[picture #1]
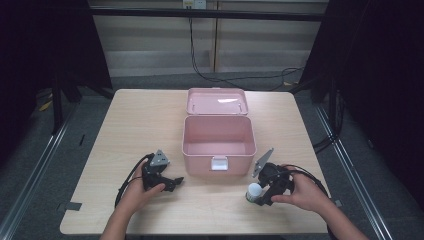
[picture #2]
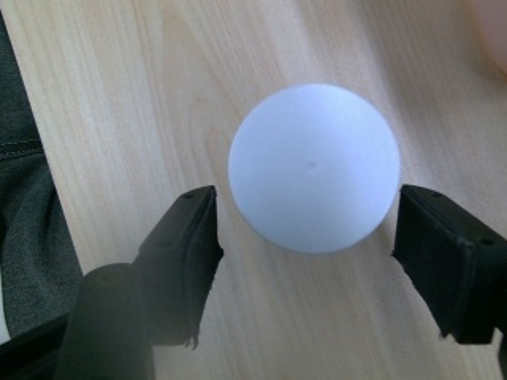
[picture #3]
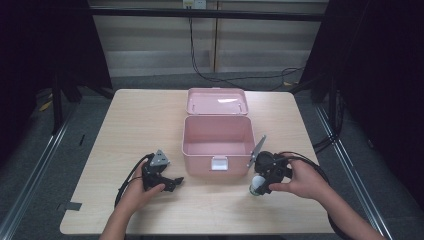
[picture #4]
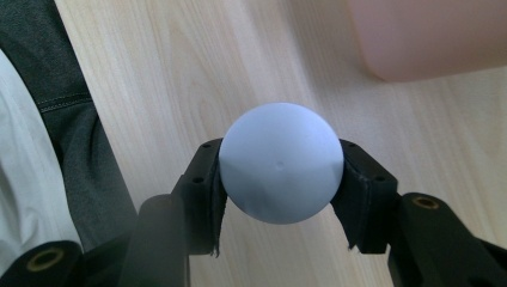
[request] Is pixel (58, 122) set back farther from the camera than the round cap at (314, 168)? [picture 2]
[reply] Yep
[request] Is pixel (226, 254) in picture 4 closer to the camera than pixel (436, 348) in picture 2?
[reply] Nope
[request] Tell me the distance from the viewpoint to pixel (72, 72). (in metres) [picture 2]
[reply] Roughly 0.152m
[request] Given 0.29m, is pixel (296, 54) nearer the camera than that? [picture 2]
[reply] Yep
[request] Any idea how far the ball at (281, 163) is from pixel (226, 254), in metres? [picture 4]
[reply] Roughly 0.139m
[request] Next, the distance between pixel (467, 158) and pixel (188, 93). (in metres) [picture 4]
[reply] Roughly 0.187m
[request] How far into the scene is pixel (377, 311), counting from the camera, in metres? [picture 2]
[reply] Roughly 0.130m
